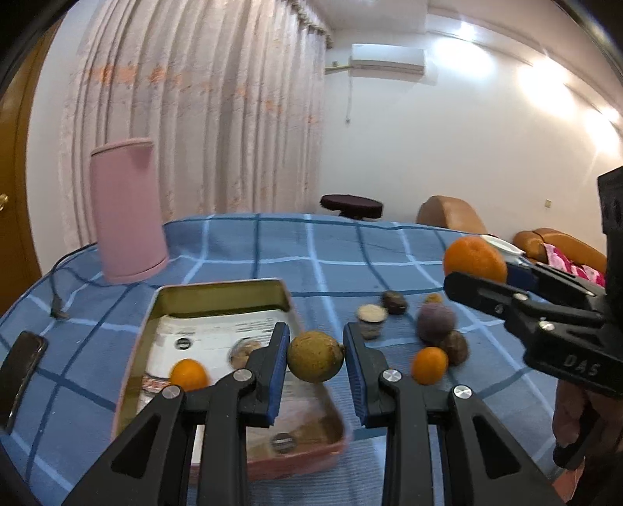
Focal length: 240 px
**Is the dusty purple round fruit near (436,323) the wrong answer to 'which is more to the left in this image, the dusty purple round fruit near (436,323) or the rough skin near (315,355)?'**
yes

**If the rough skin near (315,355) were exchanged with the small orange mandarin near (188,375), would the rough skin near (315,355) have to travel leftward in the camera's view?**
yes

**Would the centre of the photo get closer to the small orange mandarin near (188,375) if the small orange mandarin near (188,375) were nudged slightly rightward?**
yes

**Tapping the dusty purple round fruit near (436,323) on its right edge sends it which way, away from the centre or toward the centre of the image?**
toward the centre

